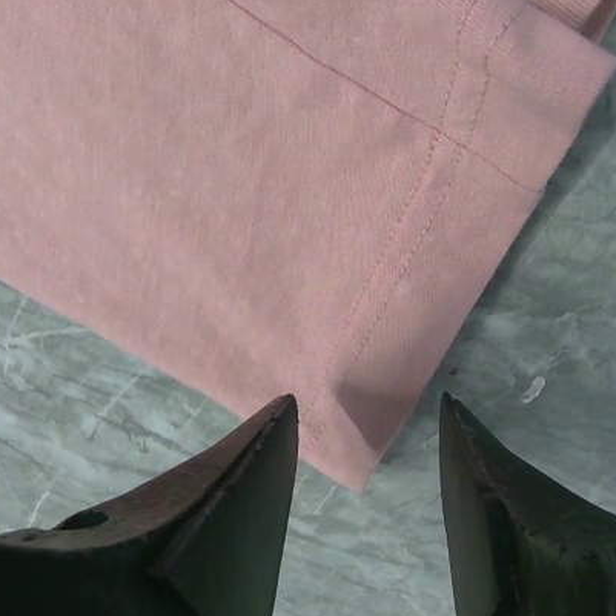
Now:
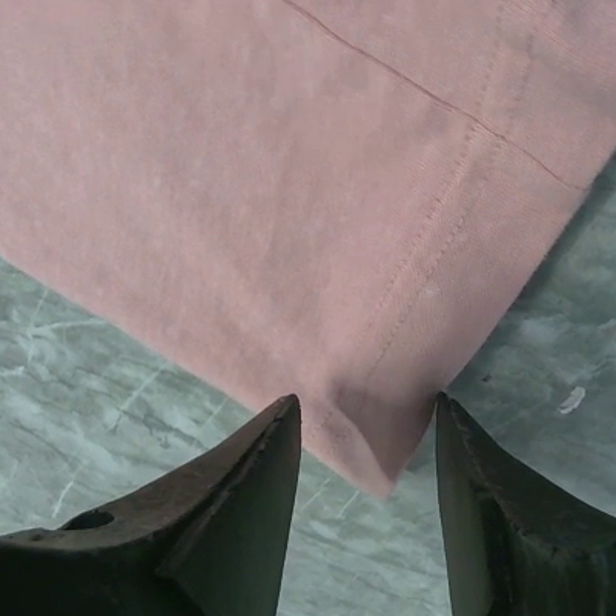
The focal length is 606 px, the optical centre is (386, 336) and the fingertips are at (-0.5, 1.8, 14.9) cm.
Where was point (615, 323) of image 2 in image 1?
[569, 316]
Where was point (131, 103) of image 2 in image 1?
[113, 118]
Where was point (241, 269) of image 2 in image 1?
[221, 274]
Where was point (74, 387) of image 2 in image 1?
[51, 396]
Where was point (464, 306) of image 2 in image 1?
[435, 302]
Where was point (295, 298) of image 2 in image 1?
[273, 301]
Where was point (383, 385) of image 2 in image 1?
[360, 381]
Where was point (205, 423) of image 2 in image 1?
[183, 426]
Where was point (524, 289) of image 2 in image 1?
[488, 286]
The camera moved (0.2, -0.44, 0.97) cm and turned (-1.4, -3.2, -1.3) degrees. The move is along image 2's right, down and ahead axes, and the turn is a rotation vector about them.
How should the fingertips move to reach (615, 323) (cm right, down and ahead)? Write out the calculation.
Same point in image 1: (569, 316)
Lens distortion: small
Corrected for the turn = (569, 316) rotated by (1.4, 3.2, 1.3) degrees = (607, 305)
Shift in y = 305 - 323 = -18 px
Pixels from centre = 305 - 336 = -31 px
Depth = (focal length * move down - pixels from centre * move ahead) / shift = (606 * (-0.44) - (-31) * 0.97) / (-18) = (-266.64 - (-30.07)) / (-18) = -236.57 / (-18) = 13.1 cm
Right of the camera = (x - centre x) * depth / focal length = (615 - 386) * 13.1 / 606 = 5.0 cm
Down from the camera = (y - centre y) * depth / focal length = (323 - 336) * 13.1 / 606 = -0.3 cm
Offset = (right, down, depth) - fingertips = (5.0, -0.3, 13.1) - (-0.5, 1.8, 14.9) = (5.5, -2.1, -1.8) cm
Between the fingers? no
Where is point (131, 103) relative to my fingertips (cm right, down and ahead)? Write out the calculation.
Same point in image 1: (113, 118)
Lens distortion: small
Corrected for the turn = (113, 118) rotated by (1.4, 3.2, 1.3) degrees = (156, 101)
Shift in x = 156 - 131 = 25 px
Pixels from centre = 156 - 386 = -230 px
Depth = (focal length * move right - pixels from centre * move ahead) / shift = (606 * 0.2 - (-230) * 0.97) / 25 = (121.2 - (-223.1)) / 25 = 344.3 / 25 = 13.8 cm
Right of the camera = (x - centre x) * depth / focal length = (131 - 386) * 13.8 / 606 = -5.8 cm
Down from the camera = (y - centre y) * depth / focal length = (103 - 336) * 13.8 / 606 = -5.3 cm
Offset = (right, down, depth) - fingertips = (-5.8, -5.3, 13.8) - (-0.5, 1.8, 14.9) = (-5.3, -7.1, -1.1) cm
Between the fingers? no
